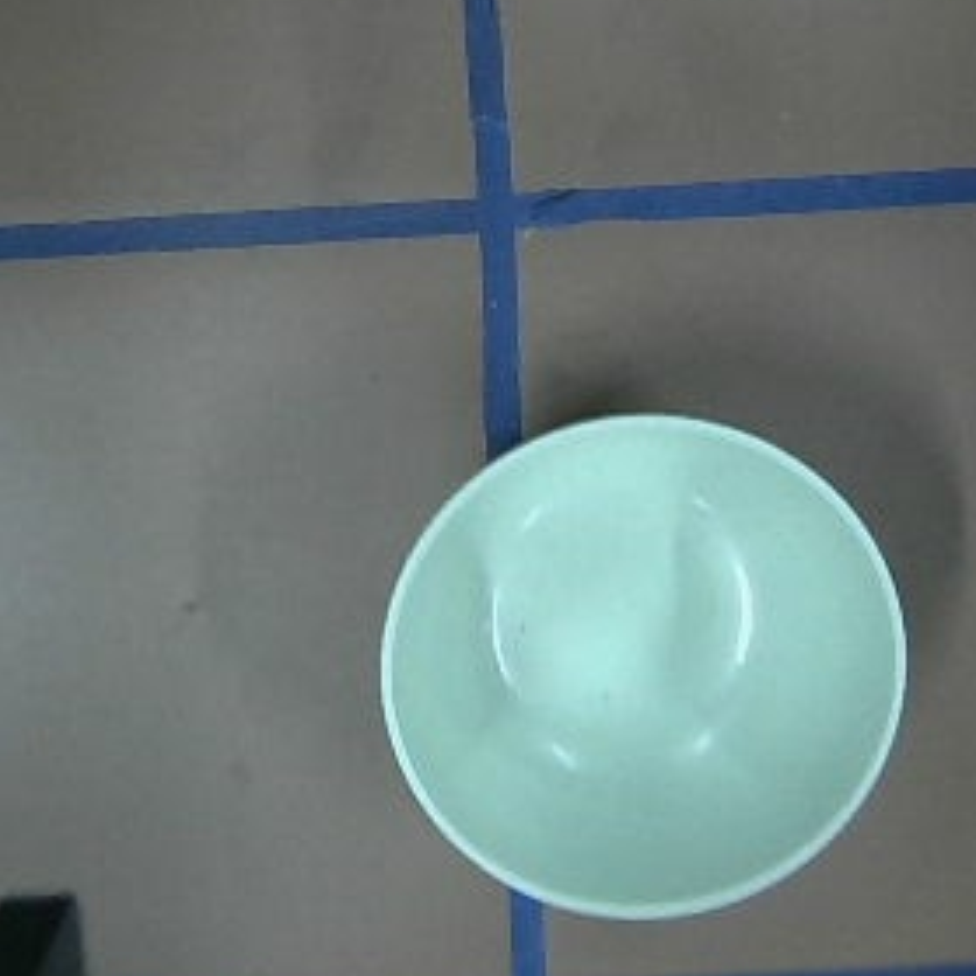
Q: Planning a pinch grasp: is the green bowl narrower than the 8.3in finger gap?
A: yes
